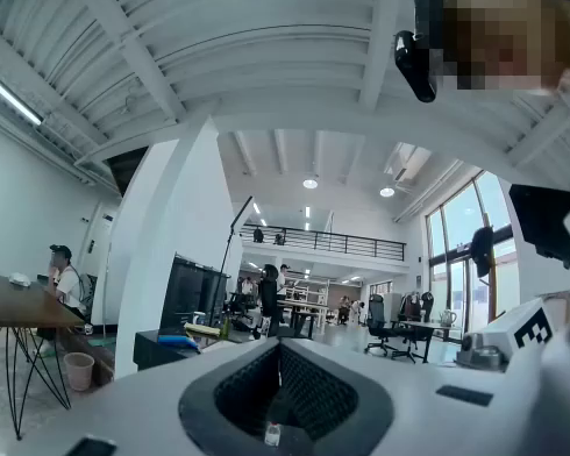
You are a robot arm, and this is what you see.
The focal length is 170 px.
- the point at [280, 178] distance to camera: 774cm.
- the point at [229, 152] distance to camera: 668cm.
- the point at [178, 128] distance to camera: 169cm.
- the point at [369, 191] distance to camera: 699cm.
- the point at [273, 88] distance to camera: 160cm.
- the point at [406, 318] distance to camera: 460cm.
